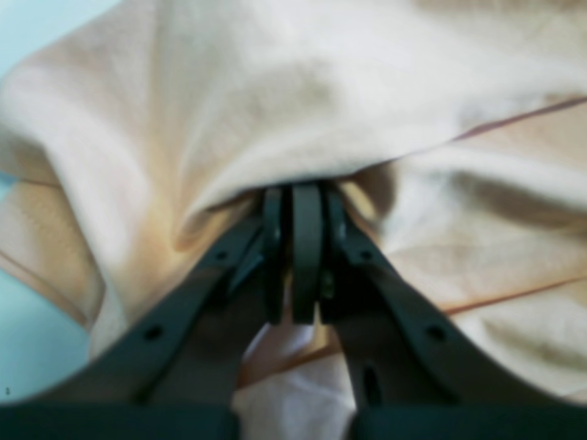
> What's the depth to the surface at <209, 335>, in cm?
6.9
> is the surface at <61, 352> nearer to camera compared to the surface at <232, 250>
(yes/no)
no
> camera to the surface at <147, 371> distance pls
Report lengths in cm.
5.3
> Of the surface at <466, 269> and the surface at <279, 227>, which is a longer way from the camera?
surface at <466, 269>
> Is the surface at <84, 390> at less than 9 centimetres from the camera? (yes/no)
yes
